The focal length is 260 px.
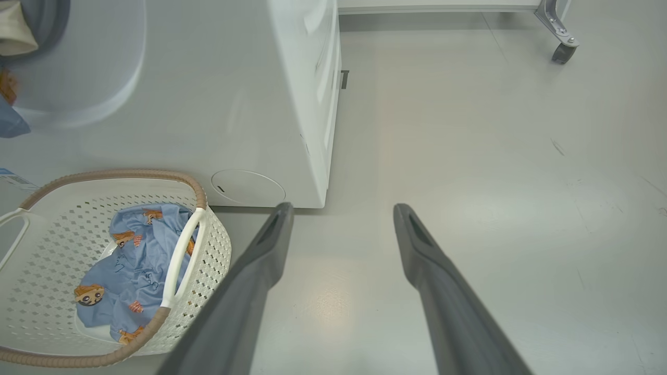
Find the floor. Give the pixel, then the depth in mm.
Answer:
(494, 155), 483 mm

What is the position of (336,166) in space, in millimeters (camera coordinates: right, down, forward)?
(10, -34, 495)

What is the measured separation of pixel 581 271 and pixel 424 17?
79.6 centimetres

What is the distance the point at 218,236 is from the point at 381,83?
0.512 metres

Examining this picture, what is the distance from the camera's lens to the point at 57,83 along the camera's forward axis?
0.254 metres

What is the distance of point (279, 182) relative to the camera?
35.0cm

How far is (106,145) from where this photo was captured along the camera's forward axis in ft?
0.997

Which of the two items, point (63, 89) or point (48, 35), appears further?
point (63, 89)

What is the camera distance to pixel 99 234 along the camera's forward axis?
410mm

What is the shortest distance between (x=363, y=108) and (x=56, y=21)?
49.4cm

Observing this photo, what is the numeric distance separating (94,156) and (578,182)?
2.478 feet

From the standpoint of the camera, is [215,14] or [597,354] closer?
[215,14]

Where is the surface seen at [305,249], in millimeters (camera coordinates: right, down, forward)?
(-42, 102, 407)

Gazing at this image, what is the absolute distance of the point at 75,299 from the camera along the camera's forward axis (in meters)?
0.349

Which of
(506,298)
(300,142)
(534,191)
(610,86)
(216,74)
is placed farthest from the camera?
(610,86)

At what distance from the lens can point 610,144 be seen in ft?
1.558

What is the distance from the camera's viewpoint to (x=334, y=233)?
41.9 cm

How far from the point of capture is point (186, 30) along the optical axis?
18.7 cm
